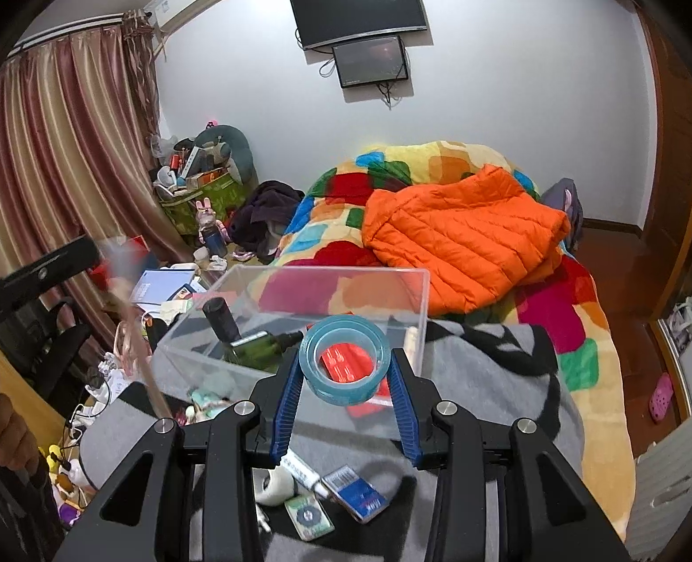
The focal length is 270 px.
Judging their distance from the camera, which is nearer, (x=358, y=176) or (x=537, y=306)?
(x=537, y=306)

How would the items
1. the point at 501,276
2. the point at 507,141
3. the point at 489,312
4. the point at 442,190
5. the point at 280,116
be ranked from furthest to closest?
1. the point at 280,116
2. the point at 507,141
3. the point at 442,190
4. the point at 489,312
5. the point at 501,276

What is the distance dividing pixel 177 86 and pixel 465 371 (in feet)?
8.01

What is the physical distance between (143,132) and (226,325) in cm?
221.1

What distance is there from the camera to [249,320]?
1.218 ft

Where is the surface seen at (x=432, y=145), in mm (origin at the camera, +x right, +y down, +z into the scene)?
(288, -451, 797)

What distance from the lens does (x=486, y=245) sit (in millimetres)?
447

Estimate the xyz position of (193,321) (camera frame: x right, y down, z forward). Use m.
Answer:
(-0.177, 0.046, 0.280)

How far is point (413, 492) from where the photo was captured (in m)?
0.16

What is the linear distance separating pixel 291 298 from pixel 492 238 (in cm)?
37.2

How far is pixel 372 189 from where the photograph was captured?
0.81m

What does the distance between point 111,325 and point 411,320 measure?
1875 millimetres

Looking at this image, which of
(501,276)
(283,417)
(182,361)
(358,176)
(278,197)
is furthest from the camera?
(278,197)

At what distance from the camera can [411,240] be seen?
1.838 feet

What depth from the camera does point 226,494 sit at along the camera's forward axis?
0.04 metres

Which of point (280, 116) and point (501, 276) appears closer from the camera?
point (501, 276)

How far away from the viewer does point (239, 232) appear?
1024 millimetres

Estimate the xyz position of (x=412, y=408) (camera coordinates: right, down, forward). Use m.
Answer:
(0.021, 0.040, 0.078)

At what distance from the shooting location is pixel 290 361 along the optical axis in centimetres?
10.4

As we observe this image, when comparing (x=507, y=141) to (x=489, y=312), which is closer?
(x=489, y=312)

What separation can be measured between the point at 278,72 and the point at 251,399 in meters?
1.91

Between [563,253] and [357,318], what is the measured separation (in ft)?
2.20

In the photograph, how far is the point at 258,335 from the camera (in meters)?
0.27
